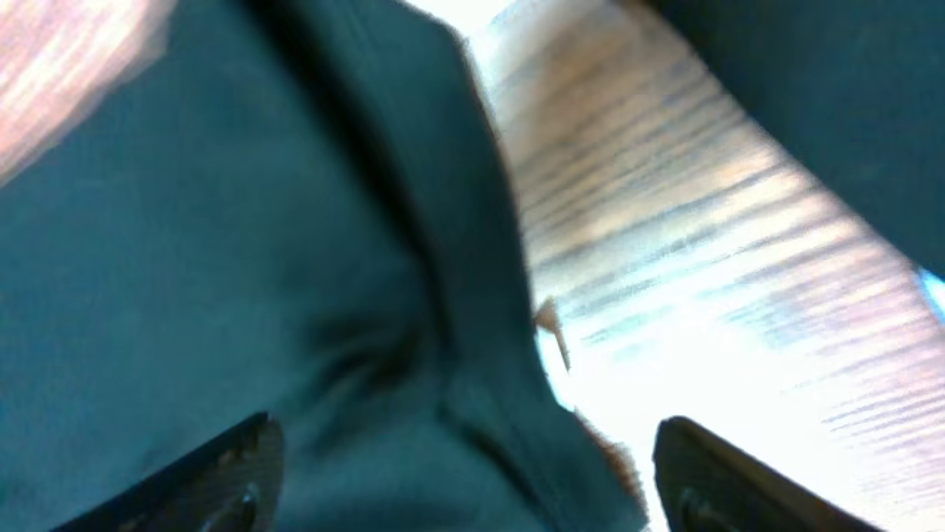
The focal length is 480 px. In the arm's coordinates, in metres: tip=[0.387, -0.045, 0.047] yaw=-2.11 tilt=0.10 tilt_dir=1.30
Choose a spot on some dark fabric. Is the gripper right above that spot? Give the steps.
Dark fabric: at (260, 259)
Going straight down, the gripper lands at: (485, 310)
Gap right in the picture ≈ -0.066 m
Gap up in the picture ≈ 0.012 m
Picture right, in the arm's axes = (cos(yaw), sin(yaw)) = (cos(-2.11), sin(-2.11)) = (-0.513, -0.858)
Picture up, in the arm's axes = (-sin(yaw), cos(yaw)) = (0.858, -0.513)
Move = gap right · picture right + gap up · picture up = -0.066 · (-0.513, -0.858) + 0.012 · (0.858, -0.513) = (0.044, 0.050) m
Target = tip + move = (0.387, -0.045) + (0.044, 0.050) = (0.431, 0.005) m
Distance to move = √(0.044² + 0.050²) = 0.067 m
Lined up (within 0.02 m)? 0.067 ≥ 0.02, so no
